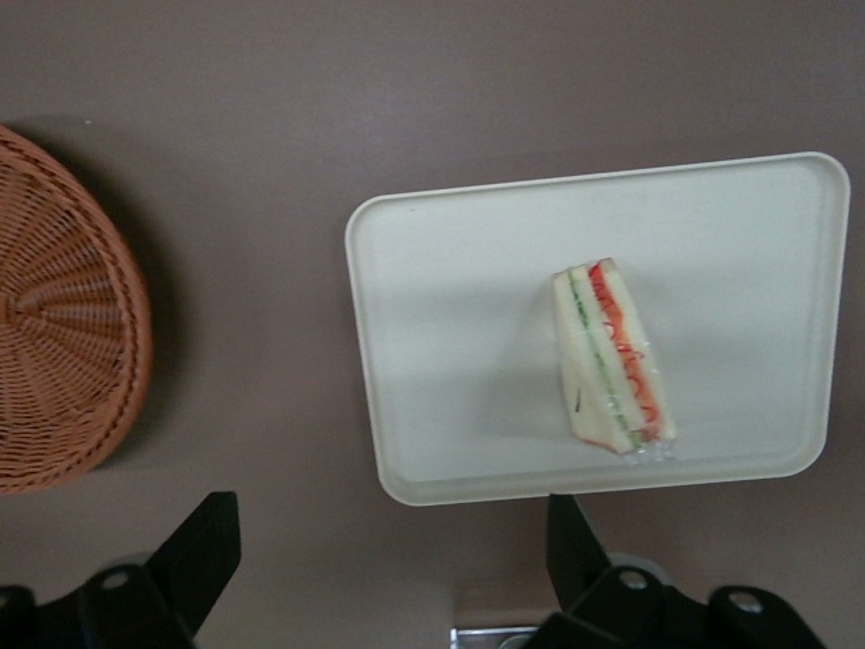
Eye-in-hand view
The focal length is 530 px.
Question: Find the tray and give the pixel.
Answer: column 406, row 460

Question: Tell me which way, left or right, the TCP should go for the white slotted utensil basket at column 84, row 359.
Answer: no white slotted utensil basket visible

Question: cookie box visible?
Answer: no

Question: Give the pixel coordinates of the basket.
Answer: column 61, row 311

